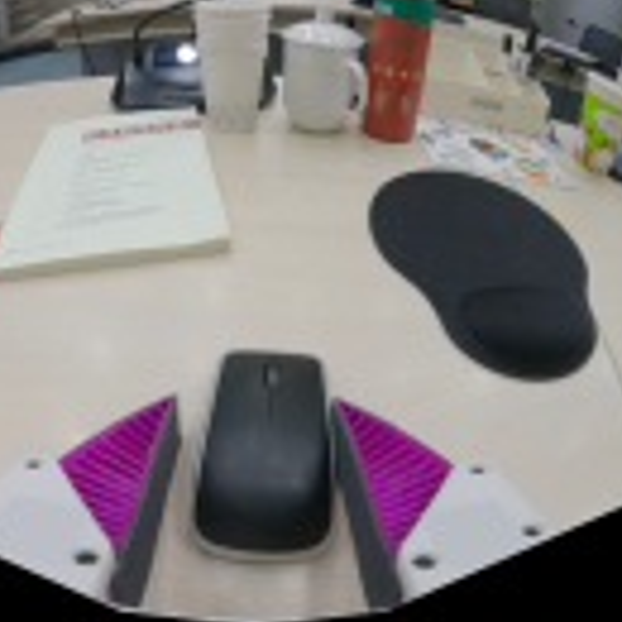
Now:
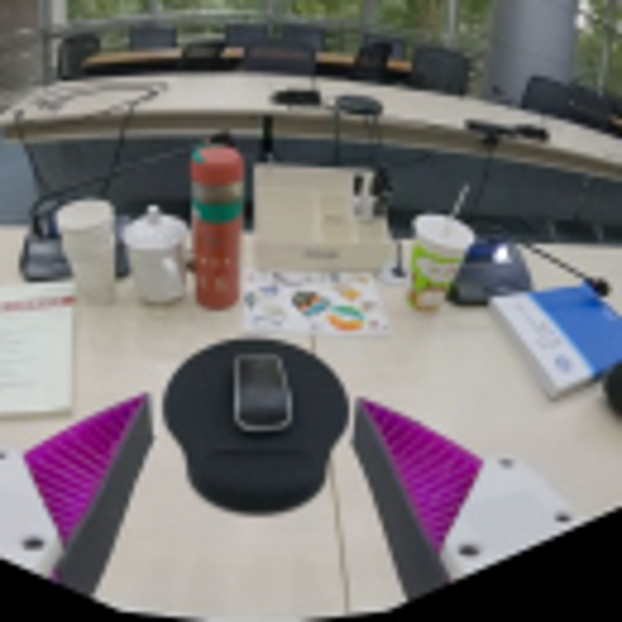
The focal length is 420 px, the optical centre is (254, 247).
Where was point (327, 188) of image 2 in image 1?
[478, 43]
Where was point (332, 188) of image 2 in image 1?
[483, 43]
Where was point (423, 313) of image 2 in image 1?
[595, 176]
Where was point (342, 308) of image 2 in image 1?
[522, 159]
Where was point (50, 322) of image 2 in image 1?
[171, 145]
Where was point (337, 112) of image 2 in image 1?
hidden
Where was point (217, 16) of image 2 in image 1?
out of view
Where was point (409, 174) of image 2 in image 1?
hidden
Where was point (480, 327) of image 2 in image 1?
out of view
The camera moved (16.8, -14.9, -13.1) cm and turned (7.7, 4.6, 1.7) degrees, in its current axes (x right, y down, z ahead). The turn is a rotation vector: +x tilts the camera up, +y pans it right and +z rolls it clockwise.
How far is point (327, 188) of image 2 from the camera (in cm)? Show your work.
In image 1: (478, 43)
Lens distortion: too large to triangulate
Depth by eye ≈ 72.8 cm
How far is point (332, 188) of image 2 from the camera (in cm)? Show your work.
In image 1: (483, 43)
Lens distortion: too large to triangulate
Depth by eye ≈ 72.7 cm
